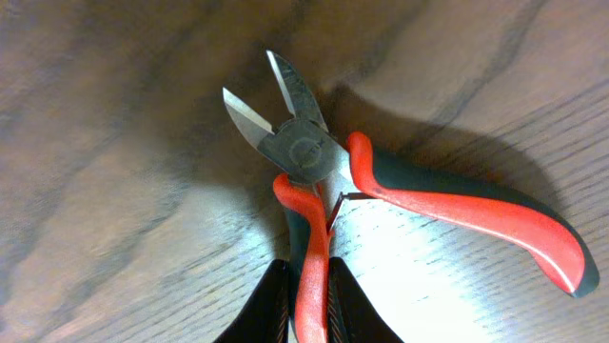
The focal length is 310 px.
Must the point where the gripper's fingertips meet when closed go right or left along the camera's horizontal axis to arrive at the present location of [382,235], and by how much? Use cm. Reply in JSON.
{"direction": "right", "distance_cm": 2.5}

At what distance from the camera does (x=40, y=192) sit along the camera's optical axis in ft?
0.285

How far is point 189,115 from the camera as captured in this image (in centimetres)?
7.6

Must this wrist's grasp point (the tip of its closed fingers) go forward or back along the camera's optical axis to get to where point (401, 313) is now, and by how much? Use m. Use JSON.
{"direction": "forward", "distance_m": 0.019}

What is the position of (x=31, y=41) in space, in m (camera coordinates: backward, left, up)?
(-0.068, 0.060, 0.028)

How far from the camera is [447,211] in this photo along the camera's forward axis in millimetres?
79

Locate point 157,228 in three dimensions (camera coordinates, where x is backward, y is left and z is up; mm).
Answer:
(-94, 44, -18)

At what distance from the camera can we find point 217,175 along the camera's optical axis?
0.279 ft

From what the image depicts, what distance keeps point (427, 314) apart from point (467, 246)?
0.112 feet

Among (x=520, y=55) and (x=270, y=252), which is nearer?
(x=520, y=55)

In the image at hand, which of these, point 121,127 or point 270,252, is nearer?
point 121,127

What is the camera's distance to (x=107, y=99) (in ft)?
0.243

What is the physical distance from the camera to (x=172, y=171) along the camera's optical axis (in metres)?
0.084

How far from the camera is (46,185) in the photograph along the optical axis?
0.281 feet

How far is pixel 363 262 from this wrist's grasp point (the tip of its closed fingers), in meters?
0.022

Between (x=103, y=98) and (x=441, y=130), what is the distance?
84 millimetres

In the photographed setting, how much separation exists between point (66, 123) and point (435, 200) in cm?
9.5

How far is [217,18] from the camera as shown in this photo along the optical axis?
0.066 metres

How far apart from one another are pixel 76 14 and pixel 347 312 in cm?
8.4

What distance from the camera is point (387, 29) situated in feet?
0.221

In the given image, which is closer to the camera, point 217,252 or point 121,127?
point 121,127

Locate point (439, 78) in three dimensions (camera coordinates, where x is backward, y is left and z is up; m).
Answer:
(-0.073, -0.032, 0.022)

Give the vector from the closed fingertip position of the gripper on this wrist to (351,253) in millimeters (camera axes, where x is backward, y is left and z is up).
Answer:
(-5, -16, 8)

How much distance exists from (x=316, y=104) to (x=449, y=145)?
3.8 centimetres

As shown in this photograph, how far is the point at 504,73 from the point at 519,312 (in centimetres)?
9.4
